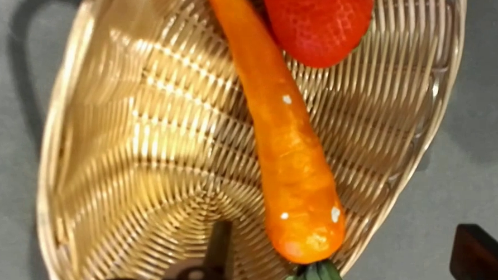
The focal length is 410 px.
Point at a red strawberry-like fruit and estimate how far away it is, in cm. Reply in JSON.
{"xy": [319, 28], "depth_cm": 16.8}
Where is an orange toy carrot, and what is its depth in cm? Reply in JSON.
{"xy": [292, 179], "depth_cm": 18.8}
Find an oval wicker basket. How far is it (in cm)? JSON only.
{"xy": [163, 179], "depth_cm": 21.2}
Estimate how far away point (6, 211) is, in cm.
19.3
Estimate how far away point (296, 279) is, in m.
0.207
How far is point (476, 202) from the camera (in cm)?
33.3
